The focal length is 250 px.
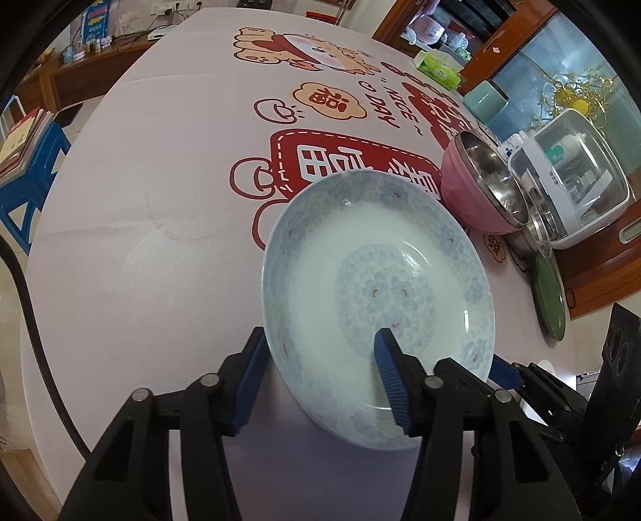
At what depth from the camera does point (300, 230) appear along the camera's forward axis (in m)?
0.14

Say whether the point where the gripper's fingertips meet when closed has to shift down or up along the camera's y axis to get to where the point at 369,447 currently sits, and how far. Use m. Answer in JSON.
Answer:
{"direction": "down", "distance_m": 0.048}

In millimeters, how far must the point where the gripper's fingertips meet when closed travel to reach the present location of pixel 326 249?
52

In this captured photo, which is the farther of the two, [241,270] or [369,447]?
[241,270]

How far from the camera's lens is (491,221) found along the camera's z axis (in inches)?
7.34

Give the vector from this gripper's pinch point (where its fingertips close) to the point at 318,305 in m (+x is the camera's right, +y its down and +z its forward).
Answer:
(0.000, -0.016, 0.007)

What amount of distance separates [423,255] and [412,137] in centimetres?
18.2

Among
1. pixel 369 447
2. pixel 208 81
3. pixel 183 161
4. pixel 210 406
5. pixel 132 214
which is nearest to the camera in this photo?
pixel 210 406

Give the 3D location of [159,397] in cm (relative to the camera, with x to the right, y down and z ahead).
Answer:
(-5.8, 4.6, 6.7)

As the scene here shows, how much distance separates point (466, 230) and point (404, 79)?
15.34 inches

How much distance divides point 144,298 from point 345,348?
0.12 m

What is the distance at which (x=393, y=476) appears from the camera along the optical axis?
12.0 centimetres

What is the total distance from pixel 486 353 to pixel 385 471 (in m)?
0.11

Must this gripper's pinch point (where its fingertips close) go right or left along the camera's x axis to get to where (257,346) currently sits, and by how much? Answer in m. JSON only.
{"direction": "left", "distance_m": 0.027}

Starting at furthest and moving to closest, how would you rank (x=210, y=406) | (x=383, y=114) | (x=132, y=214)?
1. (x=383, y=114)
2. (x=132, y=214)
3. (x=210, y=406)

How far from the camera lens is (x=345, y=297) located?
146mm

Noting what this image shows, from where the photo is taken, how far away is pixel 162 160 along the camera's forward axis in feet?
0.45

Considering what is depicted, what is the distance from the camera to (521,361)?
21.0 centimetres

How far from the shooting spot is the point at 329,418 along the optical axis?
3.93 inches

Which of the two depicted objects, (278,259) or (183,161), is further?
(183,161)

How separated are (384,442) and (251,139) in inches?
8.73

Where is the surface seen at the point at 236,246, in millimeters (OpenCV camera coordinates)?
(-49, -15, 138)

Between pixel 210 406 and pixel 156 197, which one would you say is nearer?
pixel 210 406

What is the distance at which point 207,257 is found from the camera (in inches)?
5.10

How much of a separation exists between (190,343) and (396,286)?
0.14 metres

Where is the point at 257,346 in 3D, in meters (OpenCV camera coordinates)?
(-0.027, 0.032, 0.103)

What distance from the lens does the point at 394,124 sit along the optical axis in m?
0.26
